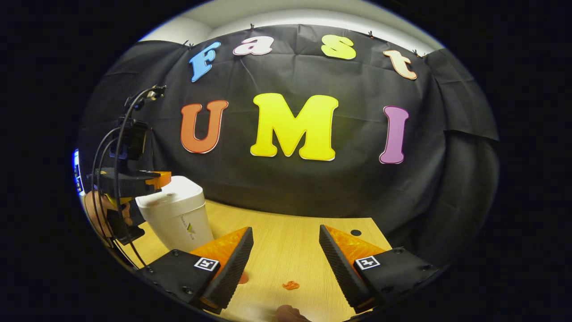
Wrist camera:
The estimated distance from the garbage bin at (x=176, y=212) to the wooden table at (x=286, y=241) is 41.6cm.
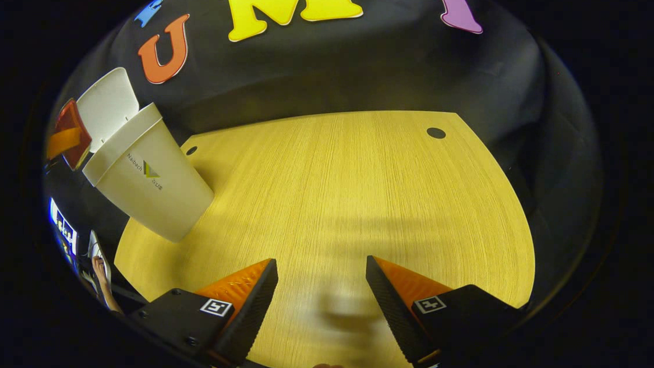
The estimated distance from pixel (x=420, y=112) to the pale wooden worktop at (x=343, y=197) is 42.0cm.
